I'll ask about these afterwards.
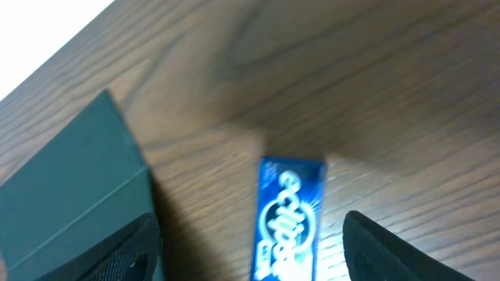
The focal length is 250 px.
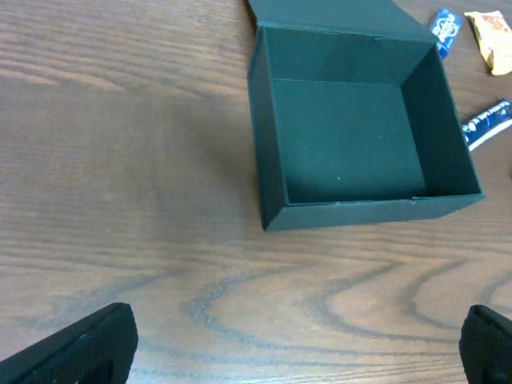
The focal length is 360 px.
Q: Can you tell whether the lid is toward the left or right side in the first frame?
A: Left.
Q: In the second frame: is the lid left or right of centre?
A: Right.
